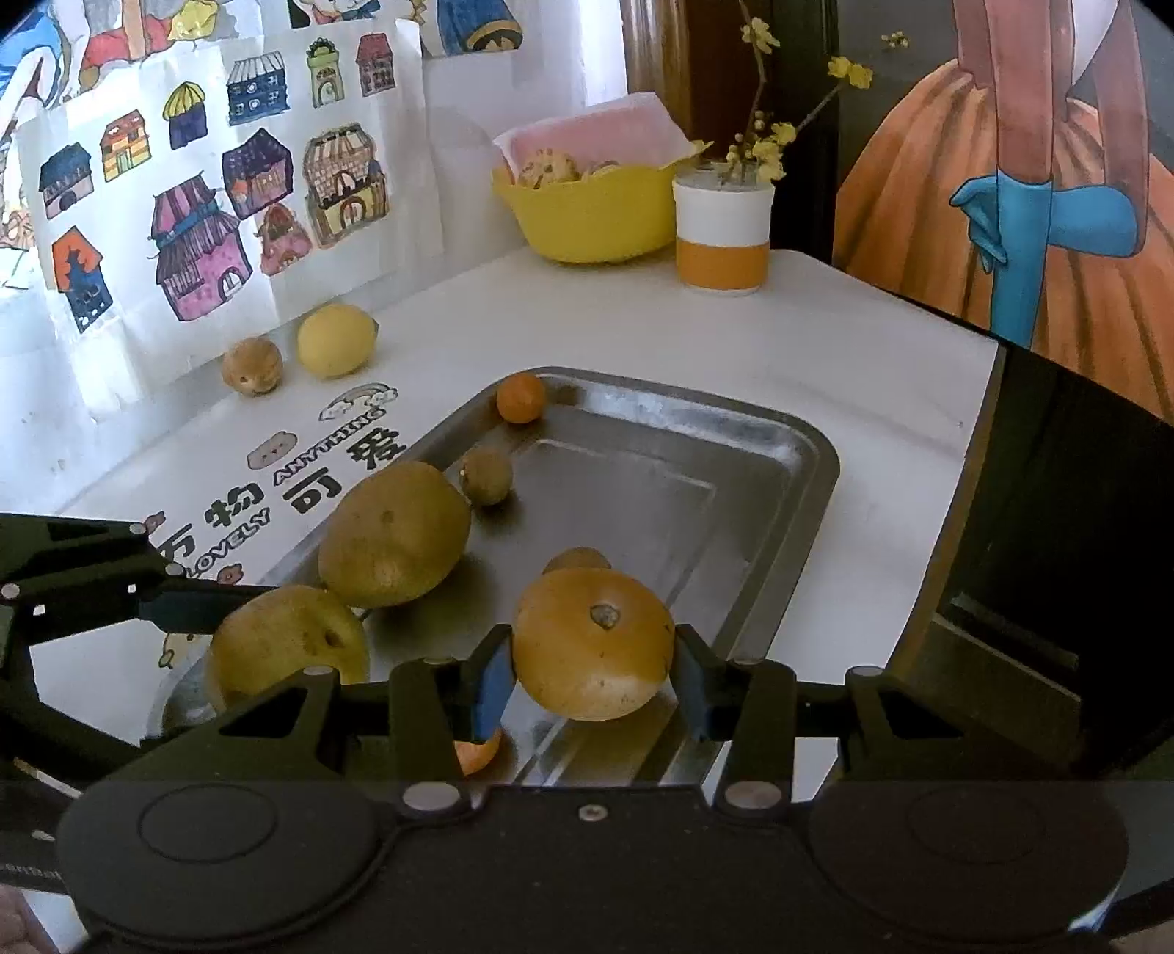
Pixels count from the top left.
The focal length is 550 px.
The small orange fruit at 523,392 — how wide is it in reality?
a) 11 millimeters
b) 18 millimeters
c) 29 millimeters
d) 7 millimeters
c)
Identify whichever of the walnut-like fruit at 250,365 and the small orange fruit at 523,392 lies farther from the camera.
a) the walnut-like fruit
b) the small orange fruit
a)
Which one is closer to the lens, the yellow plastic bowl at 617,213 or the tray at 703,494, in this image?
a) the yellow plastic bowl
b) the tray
b)
